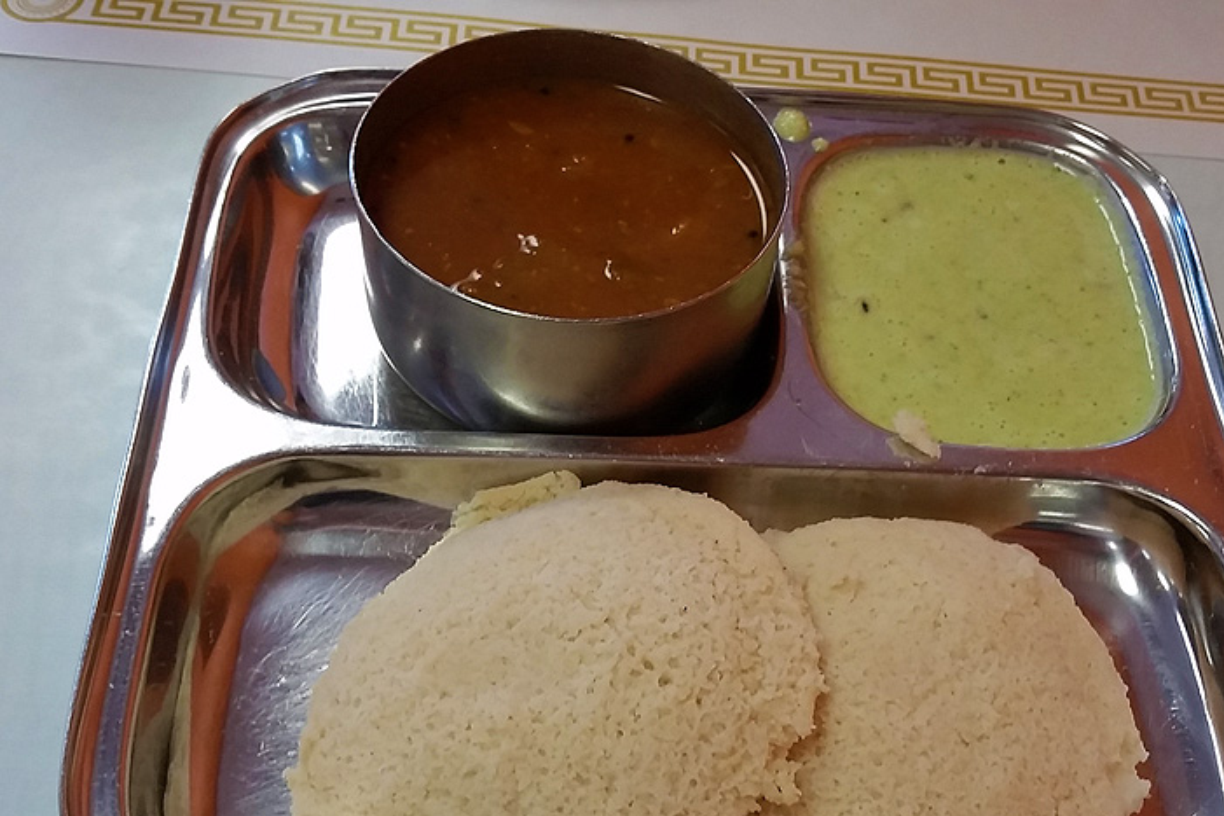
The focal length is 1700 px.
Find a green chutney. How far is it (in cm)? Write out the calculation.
Pixel: (976, 299)
Opposite edges: (805, 198), (1158, 404)
Apparent size = √((1158 - 805)² + (404 - 198)²) = 409 px
True size ≈ 9.4 cm
Distance from the camera = focal length × true size / apparent size = 1700 × 9.4 / 409 = 39.1 cm
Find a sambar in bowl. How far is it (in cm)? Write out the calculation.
Pixel: (568, 233)
Opposite edges: (351, 156), (767, 303)
Apparent size = √((767 - 351)² + (303 - 156)²) = 441 px
True size ≈ 9.1 cm
Distance from the camera = focal length × true size / apparent size = 1700 × 9.1 / 441 = 35.1 cm
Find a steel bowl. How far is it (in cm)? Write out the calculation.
Pixel: (552, 348)
Opposite edges: (461, 44), (650, 432)
Apparent size = √((650 - 461)² + (432 - 44)²) = 432 px
True size ≈ 8.8 cm
Distance from the camera = focal length × true size / apparent size = 1700 × 8.8 / 432 = 34.6 cm
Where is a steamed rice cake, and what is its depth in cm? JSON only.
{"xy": [561, 710], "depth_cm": 29.9}
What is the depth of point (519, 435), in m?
0.349
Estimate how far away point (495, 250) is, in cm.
34.5
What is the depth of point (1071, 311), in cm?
39.4
